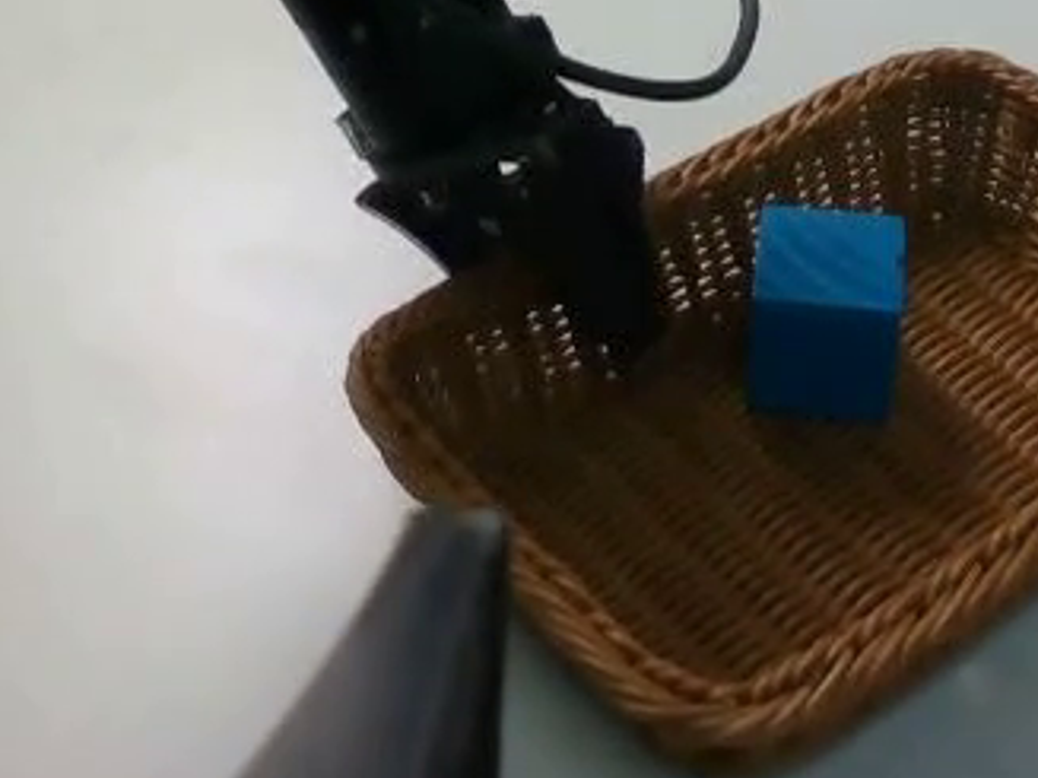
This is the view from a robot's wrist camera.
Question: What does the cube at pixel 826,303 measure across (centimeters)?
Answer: 5.0 centimeters

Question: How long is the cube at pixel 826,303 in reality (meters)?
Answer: About 0.071 meters.

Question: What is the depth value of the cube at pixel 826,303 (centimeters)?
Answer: Its depth is about 62.9 centimeters.

